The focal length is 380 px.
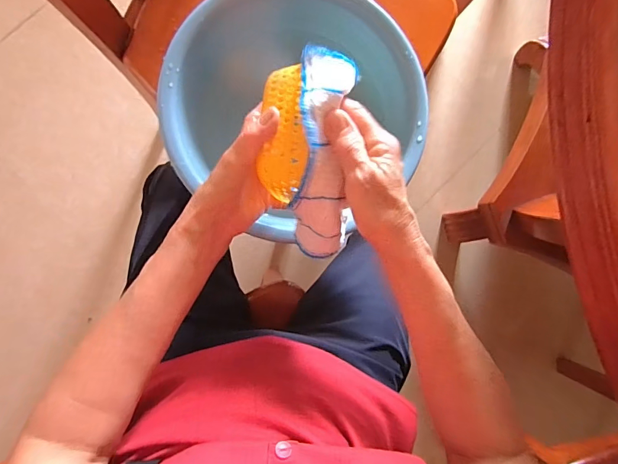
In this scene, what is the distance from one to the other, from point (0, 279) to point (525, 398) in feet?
5.345

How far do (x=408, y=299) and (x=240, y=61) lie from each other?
0.373 m

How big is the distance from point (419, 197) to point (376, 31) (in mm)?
611

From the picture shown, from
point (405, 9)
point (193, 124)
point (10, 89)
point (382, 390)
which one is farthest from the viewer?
point (10, 89)

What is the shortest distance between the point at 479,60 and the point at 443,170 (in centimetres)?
33.5

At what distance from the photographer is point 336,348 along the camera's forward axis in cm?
50.6

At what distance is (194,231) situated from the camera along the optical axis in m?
0.322

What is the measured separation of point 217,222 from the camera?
0.333 metres

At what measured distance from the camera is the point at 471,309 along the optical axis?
1.130 m

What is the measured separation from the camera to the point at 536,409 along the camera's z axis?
4.257 ft

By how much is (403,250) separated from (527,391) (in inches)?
52.43

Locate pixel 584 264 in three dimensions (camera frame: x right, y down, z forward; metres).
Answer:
(0.232, 0.028, 0.322)

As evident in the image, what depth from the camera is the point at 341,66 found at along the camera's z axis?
306 millimetres

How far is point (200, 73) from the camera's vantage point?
0.474 m

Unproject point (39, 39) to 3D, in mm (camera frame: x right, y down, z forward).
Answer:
(-637, -455, 907)

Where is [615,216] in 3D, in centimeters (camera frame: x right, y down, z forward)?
(22.9, -1.1, 28.6)

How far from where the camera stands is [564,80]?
0.315 m

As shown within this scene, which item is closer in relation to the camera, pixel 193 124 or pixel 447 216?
pixel 193 124

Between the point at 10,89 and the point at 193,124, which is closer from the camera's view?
the point at 193,124

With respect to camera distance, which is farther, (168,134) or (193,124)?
(193,124)

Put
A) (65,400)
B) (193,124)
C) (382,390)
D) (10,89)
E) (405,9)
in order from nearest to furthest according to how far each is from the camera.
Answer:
(65,400), (382,390), (193,124), (405,9), (10,89)

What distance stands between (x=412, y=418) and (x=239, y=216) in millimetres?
291

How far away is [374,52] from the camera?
1.668 feet
